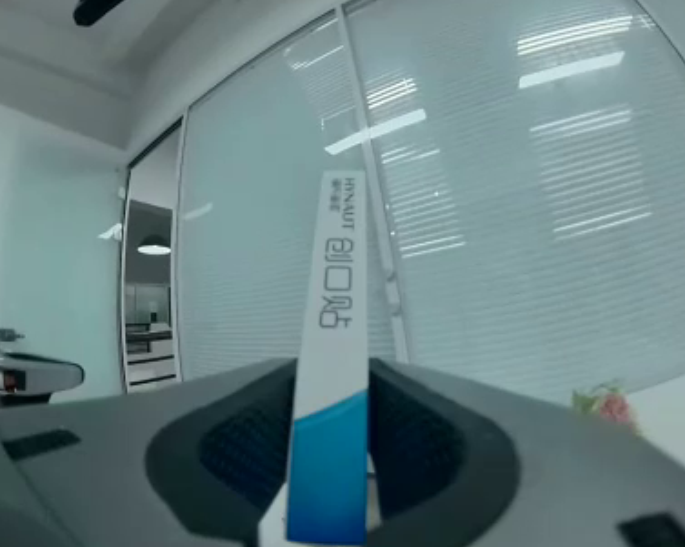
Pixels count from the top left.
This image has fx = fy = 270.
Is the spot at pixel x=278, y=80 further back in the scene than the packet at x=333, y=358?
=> yes
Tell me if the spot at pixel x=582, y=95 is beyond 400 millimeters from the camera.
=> yes
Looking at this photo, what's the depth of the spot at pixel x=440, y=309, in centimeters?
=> That's 71.4 centimeters.
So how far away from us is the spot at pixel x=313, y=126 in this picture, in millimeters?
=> Estimated at 924 millimeters.
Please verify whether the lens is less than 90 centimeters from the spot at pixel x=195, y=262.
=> no
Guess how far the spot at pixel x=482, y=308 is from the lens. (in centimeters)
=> 66.8 centimeters.
